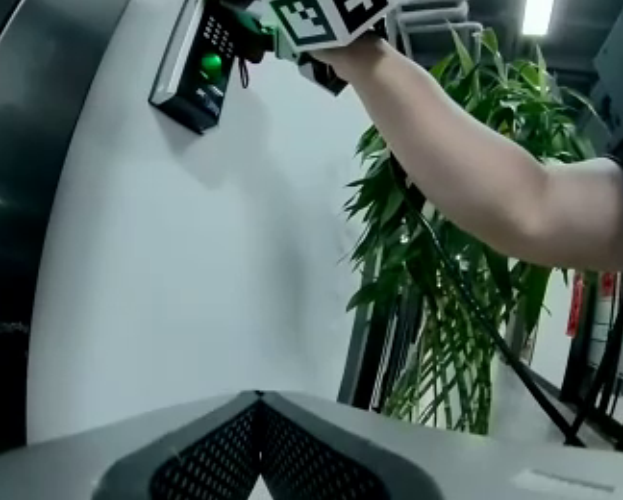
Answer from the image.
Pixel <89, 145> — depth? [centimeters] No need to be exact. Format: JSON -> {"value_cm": 22}
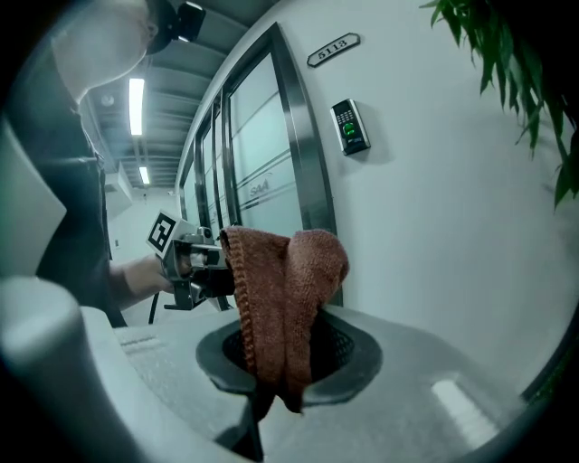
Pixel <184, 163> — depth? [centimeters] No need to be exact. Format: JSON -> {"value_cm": 230}
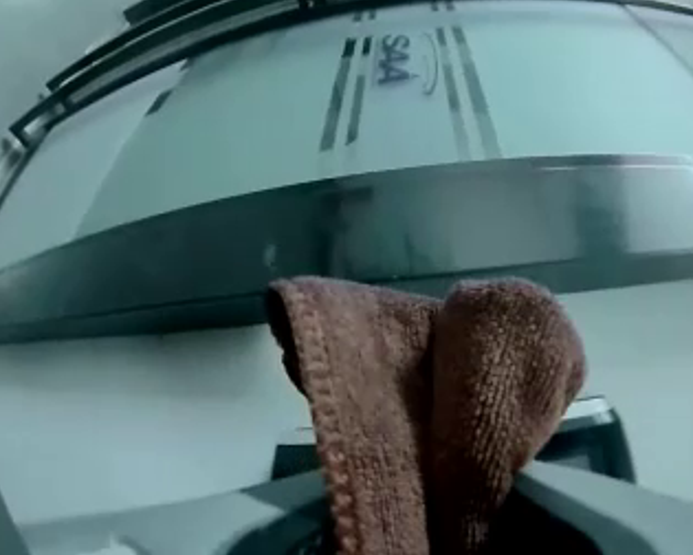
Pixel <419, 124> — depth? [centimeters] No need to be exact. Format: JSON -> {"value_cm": 40}
